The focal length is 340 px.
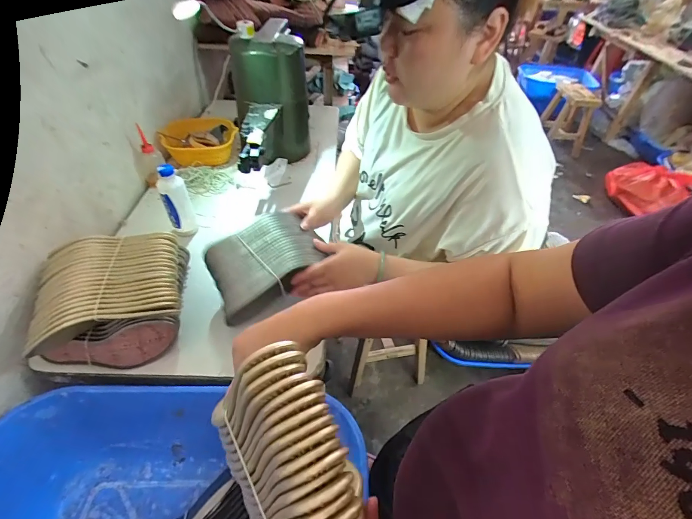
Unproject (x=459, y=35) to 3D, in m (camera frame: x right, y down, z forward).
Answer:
(0.146, -0.287, 0.434)

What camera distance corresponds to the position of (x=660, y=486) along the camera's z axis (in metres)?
0.137

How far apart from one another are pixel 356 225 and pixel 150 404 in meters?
0.543

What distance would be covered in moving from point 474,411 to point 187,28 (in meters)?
1.454

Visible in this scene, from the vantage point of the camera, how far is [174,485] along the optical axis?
62.0 centimetres

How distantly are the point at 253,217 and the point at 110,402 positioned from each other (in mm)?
509

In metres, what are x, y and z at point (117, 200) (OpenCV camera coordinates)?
(-0.581, -0.150, 0.857)

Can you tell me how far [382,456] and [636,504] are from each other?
0.796 m

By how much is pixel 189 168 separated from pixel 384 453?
94.9 cm

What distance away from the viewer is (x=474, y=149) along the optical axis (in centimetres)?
51.7

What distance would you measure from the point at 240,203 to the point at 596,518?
943 mm

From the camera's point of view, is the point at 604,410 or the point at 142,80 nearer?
the point at 604,410

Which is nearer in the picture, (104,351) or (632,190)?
(104,351)

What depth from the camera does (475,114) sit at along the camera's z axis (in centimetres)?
51.8

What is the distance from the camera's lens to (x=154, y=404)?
0.592 metres

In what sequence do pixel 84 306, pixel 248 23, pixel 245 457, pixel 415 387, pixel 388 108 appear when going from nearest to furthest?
1. pixel 245 457
2. pixel 84 306
3. pixel 388 108
4. pixel 248 23
5. pixel 415 387

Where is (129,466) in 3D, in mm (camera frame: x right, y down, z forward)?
(-406, 388, 631)

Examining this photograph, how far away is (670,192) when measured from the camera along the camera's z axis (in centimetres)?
205.1

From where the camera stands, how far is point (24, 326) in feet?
1.918

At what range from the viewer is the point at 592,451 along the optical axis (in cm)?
16.0

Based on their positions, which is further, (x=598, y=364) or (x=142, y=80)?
(x=142, y=80)

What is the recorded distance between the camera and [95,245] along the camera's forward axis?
62.8cm

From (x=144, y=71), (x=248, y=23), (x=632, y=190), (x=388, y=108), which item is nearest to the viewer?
(x=388, y=108)
